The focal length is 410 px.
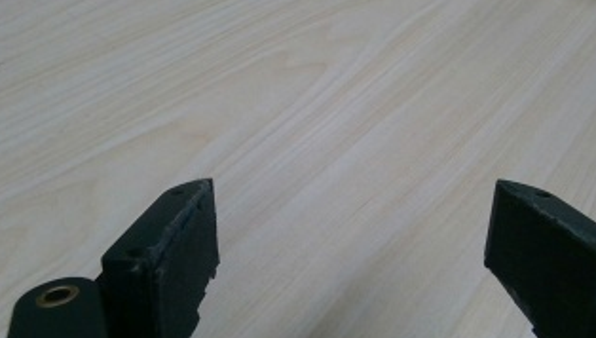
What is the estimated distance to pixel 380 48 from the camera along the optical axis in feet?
0.815

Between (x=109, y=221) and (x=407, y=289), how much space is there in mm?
124

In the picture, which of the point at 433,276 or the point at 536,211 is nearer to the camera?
the point at 536,211

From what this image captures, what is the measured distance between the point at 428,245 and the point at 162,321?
0.432ft

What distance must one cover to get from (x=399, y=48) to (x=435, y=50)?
0.023 m

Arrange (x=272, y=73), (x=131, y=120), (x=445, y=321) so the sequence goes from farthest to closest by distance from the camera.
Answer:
(x=272, y=73)
(x=131, y=120)
(x=445, y=321)

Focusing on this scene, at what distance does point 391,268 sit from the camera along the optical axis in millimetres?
168

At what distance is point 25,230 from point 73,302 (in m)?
0.124

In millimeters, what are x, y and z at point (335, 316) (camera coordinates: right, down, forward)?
(14, 56, 155)

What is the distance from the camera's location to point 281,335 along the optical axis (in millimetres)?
149

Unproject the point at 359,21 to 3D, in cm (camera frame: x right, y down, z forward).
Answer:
(3.9, -9.3, 26.2)

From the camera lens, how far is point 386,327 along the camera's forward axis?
0.504ft

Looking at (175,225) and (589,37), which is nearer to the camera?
(175,225)

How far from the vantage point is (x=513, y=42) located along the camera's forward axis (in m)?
0.264

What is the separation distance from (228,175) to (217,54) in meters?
0.082

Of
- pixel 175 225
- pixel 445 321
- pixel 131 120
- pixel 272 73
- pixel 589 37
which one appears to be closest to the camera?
pixel 175 225

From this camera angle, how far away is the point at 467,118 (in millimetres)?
221

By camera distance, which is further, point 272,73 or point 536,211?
point 272,73

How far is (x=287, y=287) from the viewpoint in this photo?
160mm

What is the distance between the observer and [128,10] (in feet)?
0.818

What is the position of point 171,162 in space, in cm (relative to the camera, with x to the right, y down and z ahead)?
(-5.7, -0.3, 18.9)

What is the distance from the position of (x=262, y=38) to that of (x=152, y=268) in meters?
0.199

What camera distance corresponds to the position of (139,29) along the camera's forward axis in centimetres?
24.0
